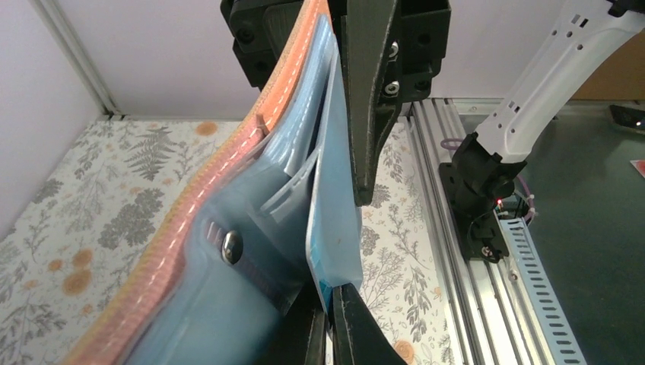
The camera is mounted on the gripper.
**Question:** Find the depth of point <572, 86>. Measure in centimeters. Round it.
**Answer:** ~37 centimeters

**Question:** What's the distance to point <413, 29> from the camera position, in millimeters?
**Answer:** ~153 millimeters

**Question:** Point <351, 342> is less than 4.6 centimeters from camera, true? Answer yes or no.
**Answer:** no

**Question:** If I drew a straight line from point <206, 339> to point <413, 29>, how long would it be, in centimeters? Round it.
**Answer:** ~15 centimeters

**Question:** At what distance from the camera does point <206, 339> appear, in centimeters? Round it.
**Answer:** ~5 centimeters

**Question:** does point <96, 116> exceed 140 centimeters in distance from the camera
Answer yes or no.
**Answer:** no

